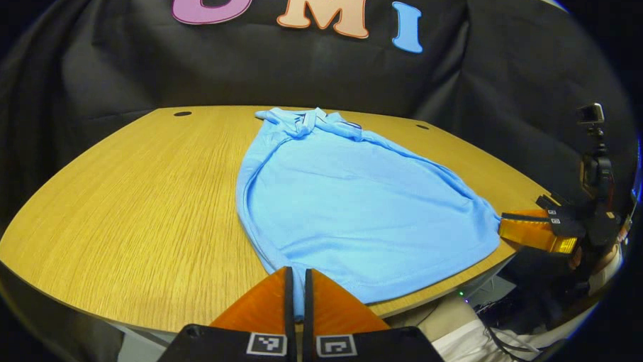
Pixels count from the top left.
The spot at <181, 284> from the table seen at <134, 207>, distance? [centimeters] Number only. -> 12.9
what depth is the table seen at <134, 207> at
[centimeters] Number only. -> 18.4
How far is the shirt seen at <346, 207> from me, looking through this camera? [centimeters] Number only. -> 24.9
